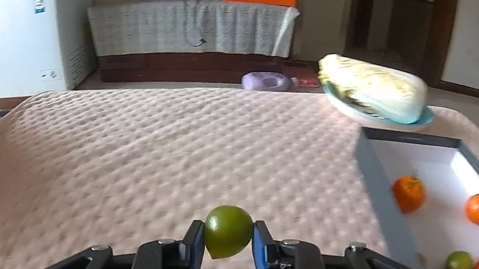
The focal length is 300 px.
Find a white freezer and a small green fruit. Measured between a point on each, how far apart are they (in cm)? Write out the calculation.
White freezer: pixel (15, 26), depth ≈ 132.1 cm
Small green fruit: pixel (228, 230), depth ≈ 14.8 cm
Difference across the image ≈ 149.0 cm
Depth difference = 132.1 - 14.8 = 117.3 cm
Total distance = √(difference across the image² + depth difference²) = √(149.0² + 117.3²) = 189.6 cm
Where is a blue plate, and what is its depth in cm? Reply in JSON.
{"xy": [422, 119], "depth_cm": 43.9}
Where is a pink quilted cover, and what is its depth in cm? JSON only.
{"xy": [149, 163], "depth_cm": 34.9}
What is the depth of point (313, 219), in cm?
28.2
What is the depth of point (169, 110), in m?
0.46
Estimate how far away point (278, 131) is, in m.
0.42
